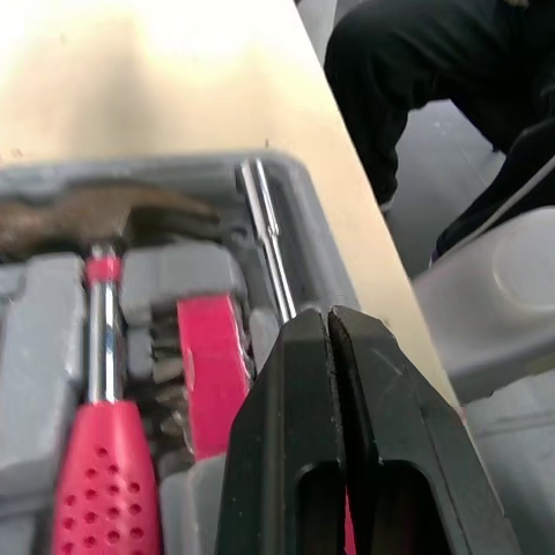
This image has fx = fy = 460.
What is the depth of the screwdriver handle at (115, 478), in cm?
10.3
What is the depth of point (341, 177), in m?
0.193
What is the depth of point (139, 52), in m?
0.248
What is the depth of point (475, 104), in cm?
84.8
